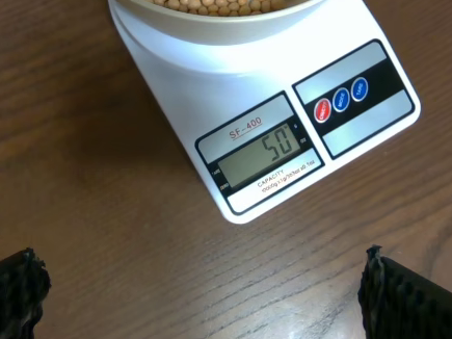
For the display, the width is 1.9cm.
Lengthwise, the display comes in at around 5.0cm.
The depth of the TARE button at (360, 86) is 21.8cm.
